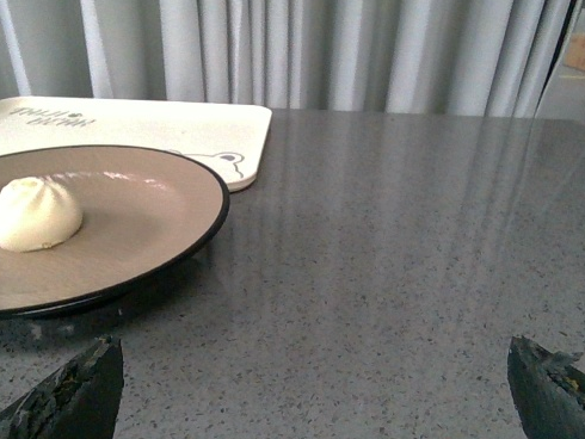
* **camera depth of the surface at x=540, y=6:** 65.1 cm
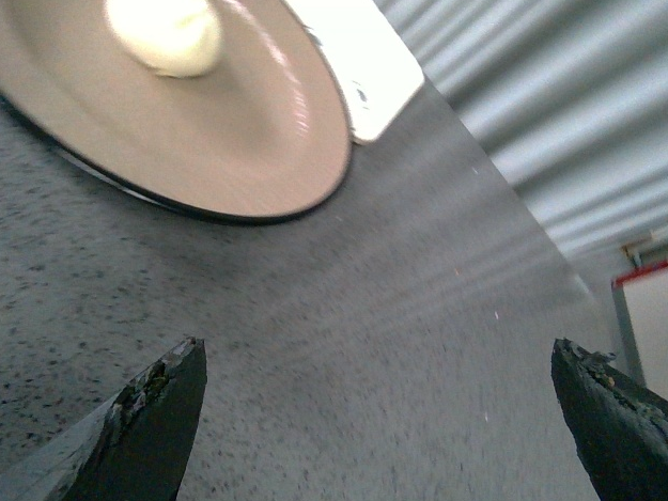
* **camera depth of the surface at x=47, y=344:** 16.3 cm
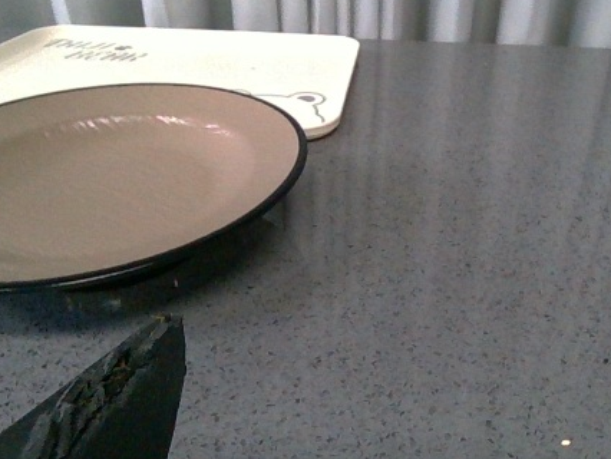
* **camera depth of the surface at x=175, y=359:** 9.9 cm
